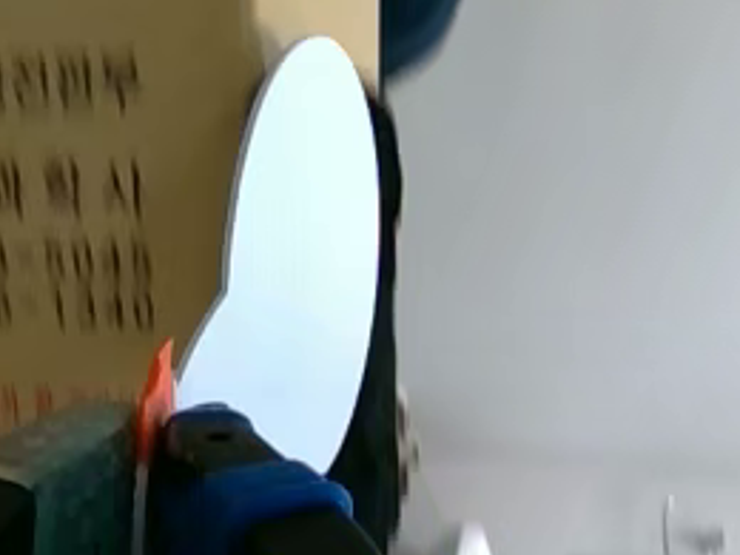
Operator: depth of point [414, 360]
Tell me briefly.
Robot: In camera coordinates, point [414, 360] has a depth of 2.15 meters.
Operator: How far does point [653, 402] lie from the point of view of this shot? Tell me briefly.
Robot: The photo places point [653, 402] at a depth of 2.16 meters.
Operator: Any idea how far point [732, 354] is from point [482, 9]? Use a full sentence.
Robot: A straight line from point [732, 354] to point [482, 9] would be 0.88 meters long.
